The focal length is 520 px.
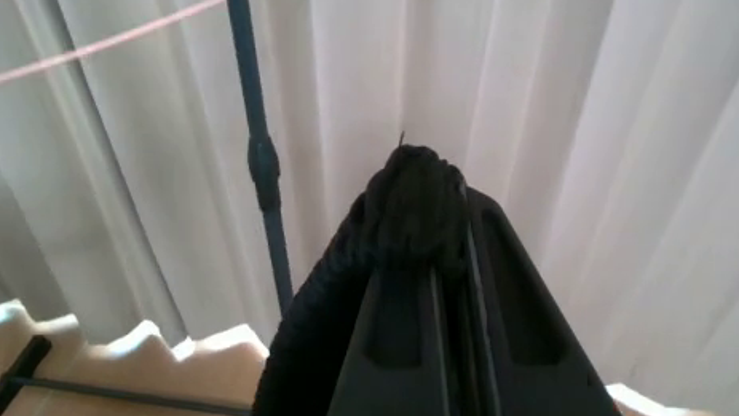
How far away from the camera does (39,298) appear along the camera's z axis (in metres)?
1.36

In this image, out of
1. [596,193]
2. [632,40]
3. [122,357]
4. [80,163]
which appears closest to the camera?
[632,40]

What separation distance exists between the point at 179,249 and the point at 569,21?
2.881 ft

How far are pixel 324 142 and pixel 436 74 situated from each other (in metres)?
0.23

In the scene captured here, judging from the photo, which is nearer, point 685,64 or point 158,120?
point 685,64

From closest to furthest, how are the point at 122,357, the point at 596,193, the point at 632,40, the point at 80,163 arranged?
1. the point at 632,40
2. the point at 596,193
3. the point at 80,163
4. the point at 122,357

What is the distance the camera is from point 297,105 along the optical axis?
2.917ft

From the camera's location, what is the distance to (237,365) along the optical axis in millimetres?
1340

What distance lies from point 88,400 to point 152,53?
0.88m

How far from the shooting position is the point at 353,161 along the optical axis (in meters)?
0.93

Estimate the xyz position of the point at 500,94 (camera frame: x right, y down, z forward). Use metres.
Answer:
(0.201, -0.173, 0.788)

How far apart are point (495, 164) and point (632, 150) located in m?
0.22

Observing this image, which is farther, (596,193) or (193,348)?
(193,348)

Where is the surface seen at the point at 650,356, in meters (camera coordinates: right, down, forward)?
(0.637, 0.337, 1.115)

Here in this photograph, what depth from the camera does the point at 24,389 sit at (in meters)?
1.29

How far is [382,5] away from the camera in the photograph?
0.76 meters

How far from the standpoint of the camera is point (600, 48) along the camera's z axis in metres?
0.70

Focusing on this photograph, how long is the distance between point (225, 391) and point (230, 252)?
392 millimetres

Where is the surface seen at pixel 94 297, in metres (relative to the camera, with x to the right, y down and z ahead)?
(-0.659, 0.218, 1.281)

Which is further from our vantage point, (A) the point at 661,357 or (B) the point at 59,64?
(A) the point at 661,357

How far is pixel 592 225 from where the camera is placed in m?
0.90

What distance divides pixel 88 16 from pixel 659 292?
110.9 cm

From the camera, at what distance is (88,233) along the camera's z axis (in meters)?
1.17
